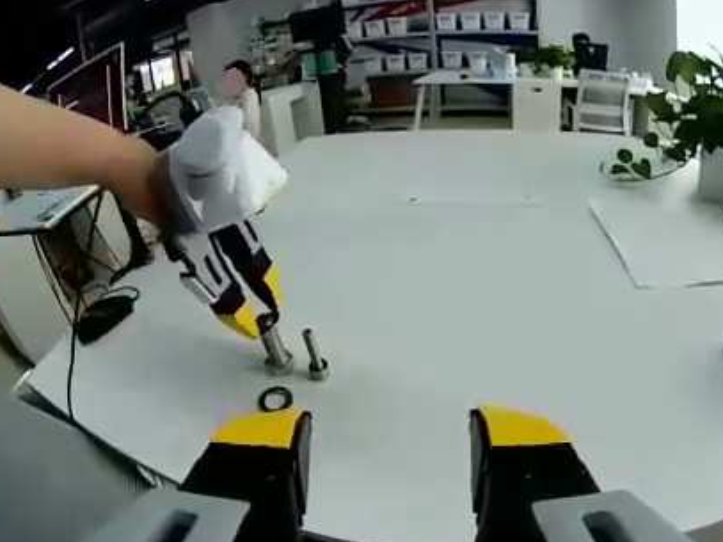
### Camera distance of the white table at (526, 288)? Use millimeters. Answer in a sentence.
The z-distance from the camera to the white table at (526, 288) is 436 millimetres.

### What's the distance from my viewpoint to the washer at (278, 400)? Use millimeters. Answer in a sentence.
Along the camera's viewing axis, the washer at (278, 400) is 348 millimetres out.

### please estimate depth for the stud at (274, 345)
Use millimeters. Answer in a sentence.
From where the picture was taken, the stud at (274, 345) is about 365 millimetres away.

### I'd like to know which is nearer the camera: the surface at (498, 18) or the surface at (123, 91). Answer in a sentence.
Comparing the surface at (498, 18) and the surface at (123, 91), the smaller distance from the camera belongs to the surface at (123, 91).

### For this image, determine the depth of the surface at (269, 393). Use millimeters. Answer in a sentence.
The distance from the camera to the surface at (269, 393) is 356 millimetres.

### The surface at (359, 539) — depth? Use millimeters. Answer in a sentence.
The range from the camera to the surface at (359, 539) is 225 millimetres.

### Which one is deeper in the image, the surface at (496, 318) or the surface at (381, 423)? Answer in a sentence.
Given the surface at (381, 423) and the surface at (496, 318), the farther one from the lens is the surface at (496, 318).

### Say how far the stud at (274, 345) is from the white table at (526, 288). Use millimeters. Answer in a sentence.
Measured point to point, the stud at (274, 345) and the white table at (526, 288) are 306 millimetres apart.

